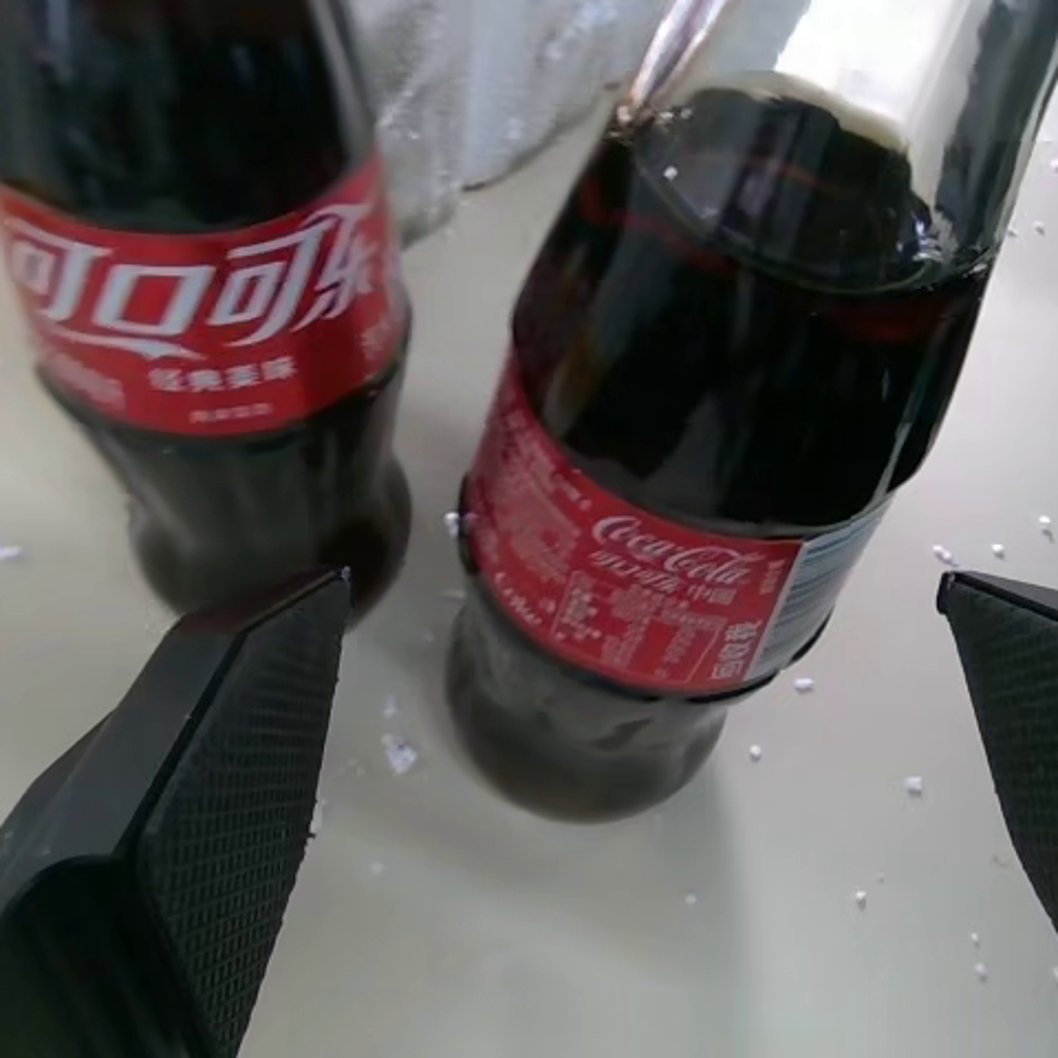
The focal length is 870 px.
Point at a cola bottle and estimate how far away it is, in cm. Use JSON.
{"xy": [175, 153], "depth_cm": 9.2}
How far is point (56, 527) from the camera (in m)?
0.19
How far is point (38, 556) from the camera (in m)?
0.18
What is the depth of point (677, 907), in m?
0.17
